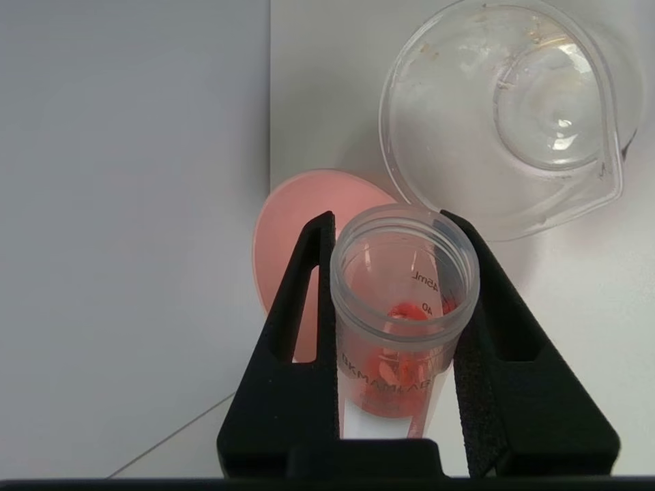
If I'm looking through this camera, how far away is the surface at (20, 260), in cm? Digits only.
25.3
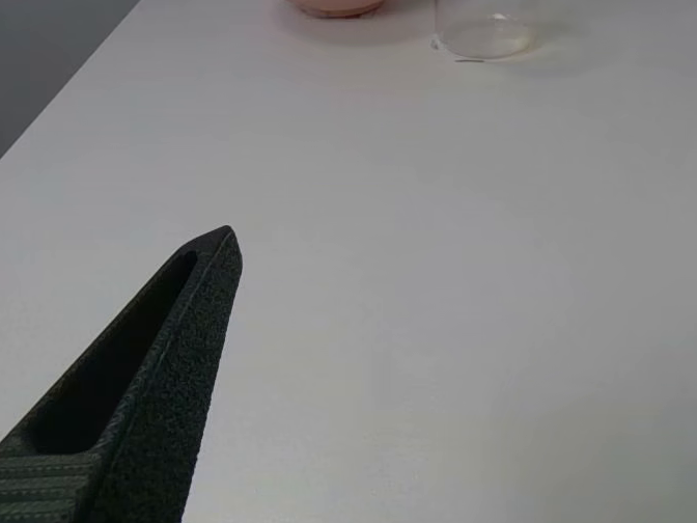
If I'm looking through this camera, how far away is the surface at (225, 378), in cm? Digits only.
28.3
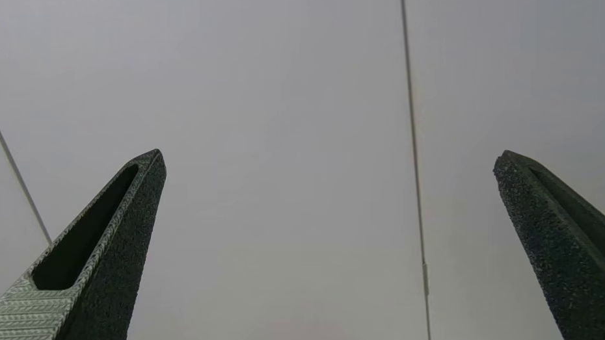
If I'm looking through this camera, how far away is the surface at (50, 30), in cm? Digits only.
38.4
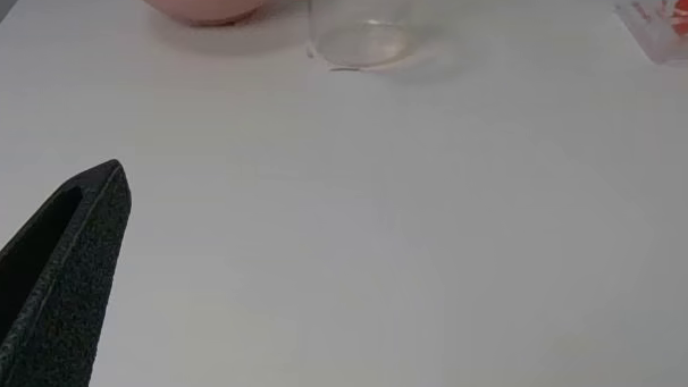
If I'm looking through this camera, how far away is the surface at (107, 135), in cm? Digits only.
46.3
